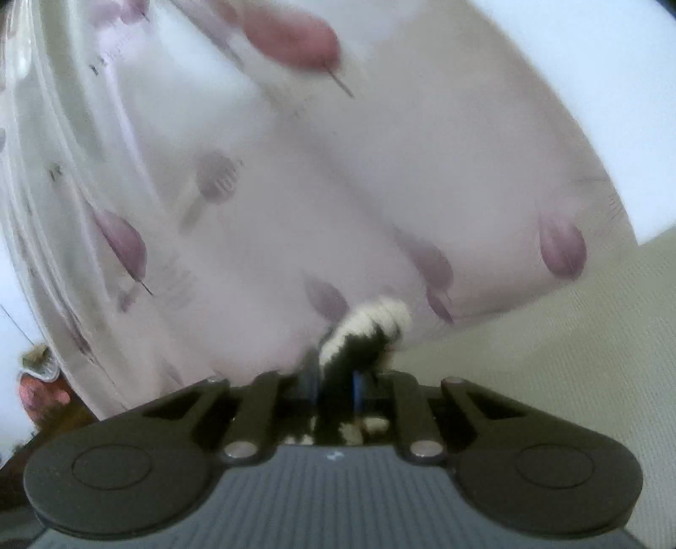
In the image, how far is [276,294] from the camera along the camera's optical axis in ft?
1.451

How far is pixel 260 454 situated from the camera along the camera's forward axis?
0.057 metres

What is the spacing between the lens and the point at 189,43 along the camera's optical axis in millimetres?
295

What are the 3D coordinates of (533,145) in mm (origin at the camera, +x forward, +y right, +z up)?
(230, 179, 131)

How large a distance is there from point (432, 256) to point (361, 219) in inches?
3.49

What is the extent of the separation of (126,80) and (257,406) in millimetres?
589

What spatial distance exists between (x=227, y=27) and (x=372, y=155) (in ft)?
0.730

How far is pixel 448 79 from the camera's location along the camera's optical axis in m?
0.229

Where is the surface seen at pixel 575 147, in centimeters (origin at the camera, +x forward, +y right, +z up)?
(21.5, 22.2, 13.2)

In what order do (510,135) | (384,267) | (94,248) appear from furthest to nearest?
(94,248) → (384,267) → (510,135)

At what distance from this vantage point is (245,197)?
0.386m

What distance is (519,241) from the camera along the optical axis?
275 millimetres

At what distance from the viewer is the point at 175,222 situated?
1.421 ft

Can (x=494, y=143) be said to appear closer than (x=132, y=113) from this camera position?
Yes

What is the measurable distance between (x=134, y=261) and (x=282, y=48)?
15.72 inches

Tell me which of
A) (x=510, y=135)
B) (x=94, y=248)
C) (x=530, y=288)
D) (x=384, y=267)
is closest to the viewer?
(x=510, y=135)

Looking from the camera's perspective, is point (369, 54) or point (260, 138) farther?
point (260, 138)

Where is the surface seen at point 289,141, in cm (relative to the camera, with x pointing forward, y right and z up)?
(32.8, -5.8, 16.4)

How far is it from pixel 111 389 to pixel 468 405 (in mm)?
1029

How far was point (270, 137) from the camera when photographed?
1.095 ft

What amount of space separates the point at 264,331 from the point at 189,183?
0.829ft

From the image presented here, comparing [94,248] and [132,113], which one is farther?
[94,248]

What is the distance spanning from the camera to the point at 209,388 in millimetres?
78
